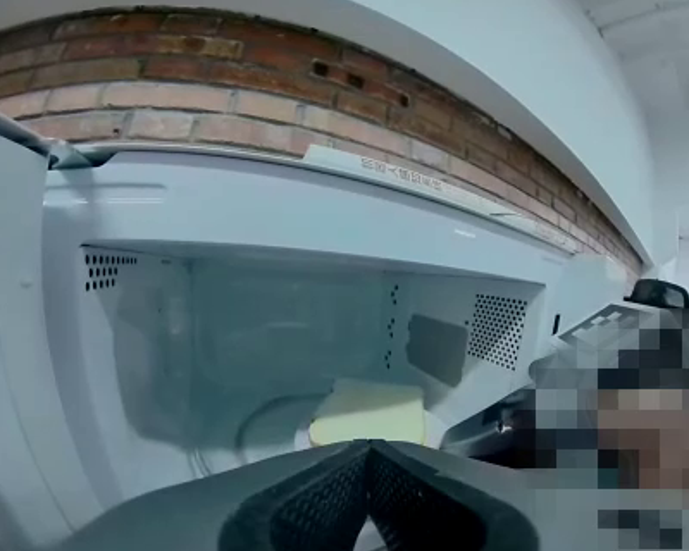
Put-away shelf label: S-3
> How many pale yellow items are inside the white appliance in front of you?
One
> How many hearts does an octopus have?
An octopus has three hearts.
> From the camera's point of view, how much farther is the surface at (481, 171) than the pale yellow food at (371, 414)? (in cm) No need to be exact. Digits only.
42
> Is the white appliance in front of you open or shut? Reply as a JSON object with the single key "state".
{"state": "open"}
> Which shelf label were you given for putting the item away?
The shelf label is S-3.
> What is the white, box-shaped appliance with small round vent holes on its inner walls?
A microwave oven
